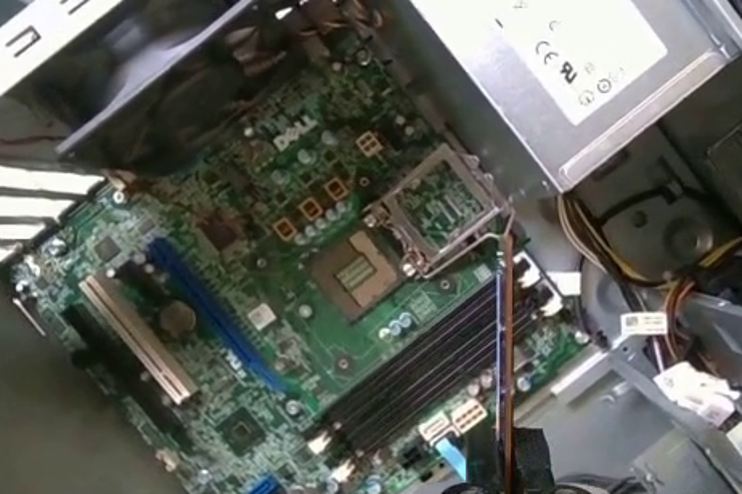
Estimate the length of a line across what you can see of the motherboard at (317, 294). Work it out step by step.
Real size ≈ 24.8 cm
Endpoints: (141, 433), (478, 168)
Size in the image = sqrt((478 - 141)^2 + (433 - 168)^2) = 429 px
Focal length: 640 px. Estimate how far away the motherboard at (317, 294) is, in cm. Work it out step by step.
Distance from the camera = focal length * real size / size in the image = 640 * 24.8 / 429 = 37.0 cm
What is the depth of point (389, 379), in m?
0.365
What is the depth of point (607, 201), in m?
0.378
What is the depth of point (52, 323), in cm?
36.3
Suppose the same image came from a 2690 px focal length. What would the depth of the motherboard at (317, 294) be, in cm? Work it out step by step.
Distance from the camera = focal length * real size / size in the image = 2690 * 24.8 / 429 = 155.5 cm
